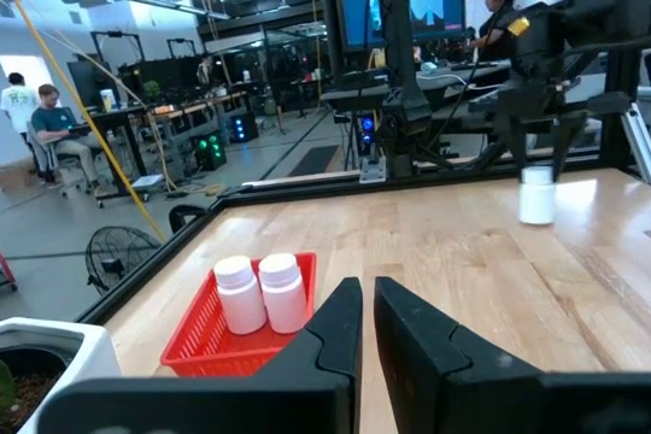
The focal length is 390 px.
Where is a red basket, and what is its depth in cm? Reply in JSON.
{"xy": [205, 344], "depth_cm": 35.1}
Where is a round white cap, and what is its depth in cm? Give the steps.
Position in the image: (280, 271)
Edges: (259, 269), (298, 269)
Span in the image = 298 - 259 = 39 px
Real span ≈ 3.6 cm
Distance = focal length · real span / span in the image = 390 · 3.6 / 39 = 36.0 cm
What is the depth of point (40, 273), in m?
2.817
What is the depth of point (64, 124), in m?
3.956
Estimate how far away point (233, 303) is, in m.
0.368
